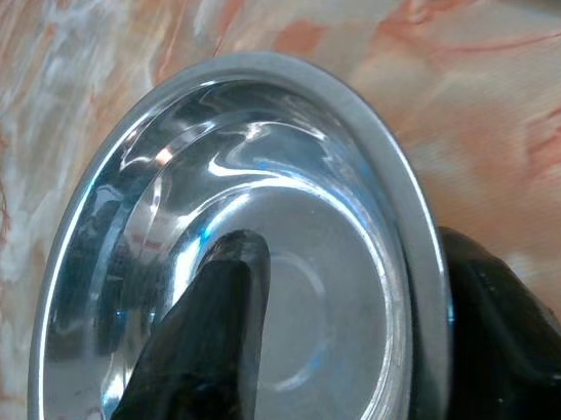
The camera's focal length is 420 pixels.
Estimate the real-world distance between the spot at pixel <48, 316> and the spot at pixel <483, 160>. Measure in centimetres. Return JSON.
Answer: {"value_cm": 15.4}
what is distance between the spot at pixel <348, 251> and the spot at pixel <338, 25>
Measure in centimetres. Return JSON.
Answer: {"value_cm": 8.1}
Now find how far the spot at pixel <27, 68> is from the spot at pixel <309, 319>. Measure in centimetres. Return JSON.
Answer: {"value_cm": 32.8}
